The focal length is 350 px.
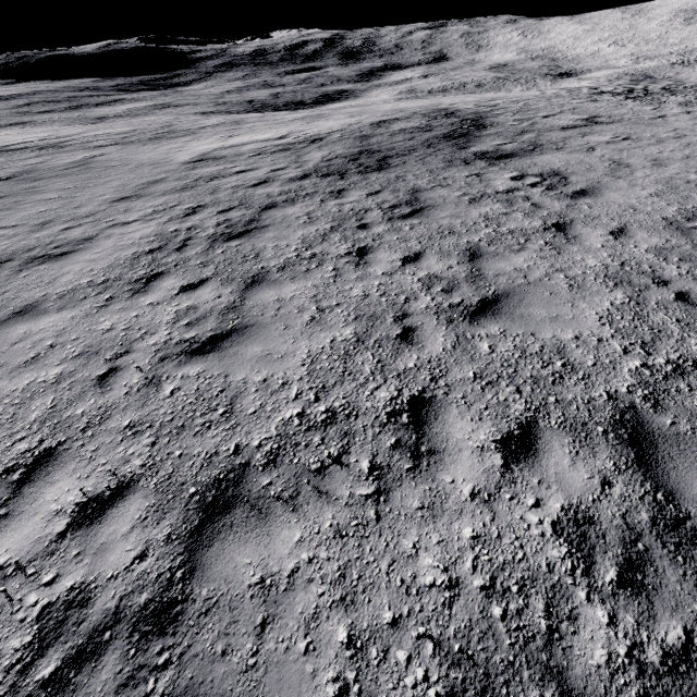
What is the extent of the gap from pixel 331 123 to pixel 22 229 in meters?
16.4

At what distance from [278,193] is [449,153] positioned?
21.8 feet

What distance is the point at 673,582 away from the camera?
2568 mm

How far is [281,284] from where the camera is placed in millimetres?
6219

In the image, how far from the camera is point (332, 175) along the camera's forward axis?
37.5ft

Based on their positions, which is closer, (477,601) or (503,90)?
(477,601)

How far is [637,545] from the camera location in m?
2.76

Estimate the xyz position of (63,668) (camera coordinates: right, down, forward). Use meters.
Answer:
(-1.99, 2.23, 2.44)

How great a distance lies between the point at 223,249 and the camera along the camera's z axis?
24.9 feet

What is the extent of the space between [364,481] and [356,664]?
51.1 inches

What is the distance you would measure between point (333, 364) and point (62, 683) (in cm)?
348

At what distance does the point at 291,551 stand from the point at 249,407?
1.70m

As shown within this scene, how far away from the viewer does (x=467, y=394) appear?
4016mm

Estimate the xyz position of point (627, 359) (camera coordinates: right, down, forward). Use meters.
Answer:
(3.41, 0.14, 4.25)

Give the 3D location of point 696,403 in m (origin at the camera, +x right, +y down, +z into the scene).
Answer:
(3.71, 0.59, 3.72)

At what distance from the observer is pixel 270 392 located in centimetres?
425

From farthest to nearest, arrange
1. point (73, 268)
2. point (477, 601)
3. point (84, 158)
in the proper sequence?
point (84, 158) → point (73, 268) → point (477, 601)

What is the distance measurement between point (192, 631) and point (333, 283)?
4.87 metres

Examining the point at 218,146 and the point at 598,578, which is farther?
the point at 218,146

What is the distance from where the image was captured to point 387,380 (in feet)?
14.0

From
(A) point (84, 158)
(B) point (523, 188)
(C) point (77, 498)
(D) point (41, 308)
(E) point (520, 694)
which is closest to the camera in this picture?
(E) point (520, 694)

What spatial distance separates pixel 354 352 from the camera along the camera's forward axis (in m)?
4.70

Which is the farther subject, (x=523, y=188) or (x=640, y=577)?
(x=523, y=188)
